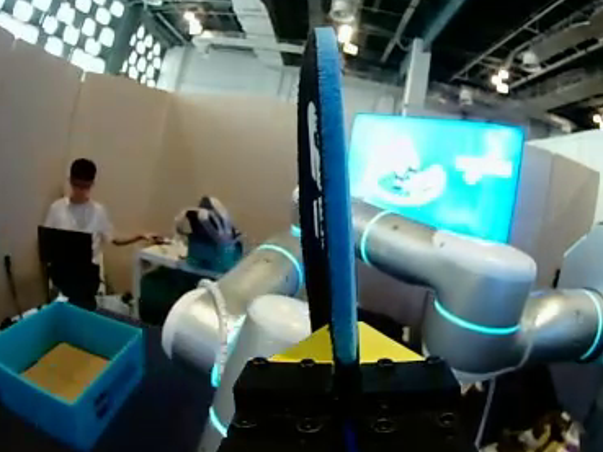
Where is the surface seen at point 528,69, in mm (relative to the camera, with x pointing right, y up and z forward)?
(4260, 2940, 5023)

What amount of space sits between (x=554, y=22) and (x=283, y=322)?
624.7 cm

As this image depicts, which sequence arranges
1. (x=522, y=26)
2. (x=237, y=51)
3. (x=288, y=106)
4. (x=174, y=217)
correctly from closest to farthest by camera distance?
(x=288, y=106)
(x=174, y=217)
(x=522, y=26)
(x=237, y=51)

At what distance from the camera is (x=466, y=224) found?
5.518ft

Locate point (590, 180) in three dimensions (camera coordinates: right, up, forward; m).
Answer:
(2.451, 0.334, 2.175)

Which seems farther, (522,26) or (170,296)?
(522,26)

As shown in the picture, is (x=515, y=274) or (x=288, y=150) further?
(x=288, y=150)

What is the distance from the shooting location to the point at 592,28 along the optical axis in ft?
10.382

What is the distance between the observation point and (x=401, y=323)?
218.6 cm

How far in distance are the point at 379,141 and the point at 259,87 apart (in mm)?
5604

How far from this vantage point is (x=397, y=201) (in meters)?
1.942

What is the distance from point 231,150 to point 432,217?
158.0cm

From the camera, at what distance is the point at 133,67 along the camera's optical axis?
19.600 ft

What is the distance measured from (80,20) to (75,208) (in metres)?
4.507

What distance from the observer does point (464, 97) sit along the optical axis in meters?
6.263

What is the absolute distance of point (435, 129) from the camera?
1.740 meters

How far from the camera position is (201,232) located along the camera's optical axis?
79.28 inches

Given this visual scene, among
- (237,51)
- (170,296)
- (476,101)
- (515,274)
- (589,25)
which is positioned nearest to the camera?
(515,274)

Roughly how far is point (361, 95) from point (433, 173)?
5.333m

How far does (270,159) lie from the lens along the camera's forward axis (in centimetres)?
253.5

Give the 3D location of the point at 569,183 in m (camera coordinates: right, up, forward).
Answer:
(2.081, 0.289, 2.098)

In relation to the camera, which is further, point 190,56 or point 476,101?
point 190,56

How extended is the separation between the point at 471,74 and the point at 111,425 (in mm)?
7483
